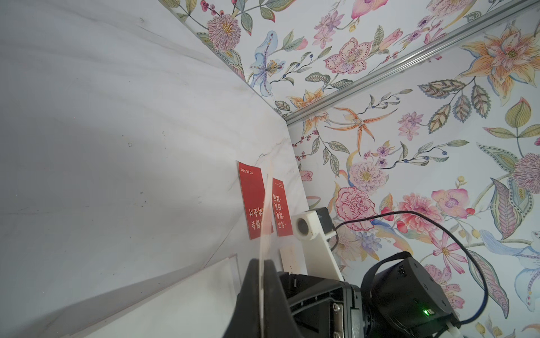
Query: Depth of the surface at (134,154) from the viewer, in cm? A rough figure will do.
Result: 21 cm
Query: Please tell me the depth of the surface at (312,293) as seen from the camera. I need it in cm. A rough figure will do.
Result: 18 cm
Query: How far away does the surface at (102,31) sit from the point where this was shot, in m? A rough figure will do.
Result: 0.22 m
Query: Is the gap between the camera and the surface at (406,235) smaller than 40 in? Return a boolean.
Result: True
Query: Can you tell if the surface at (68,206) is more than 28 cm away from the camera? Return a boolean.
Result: False
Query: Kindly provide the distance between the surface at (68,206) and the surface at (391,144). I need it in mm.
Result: 817 mm
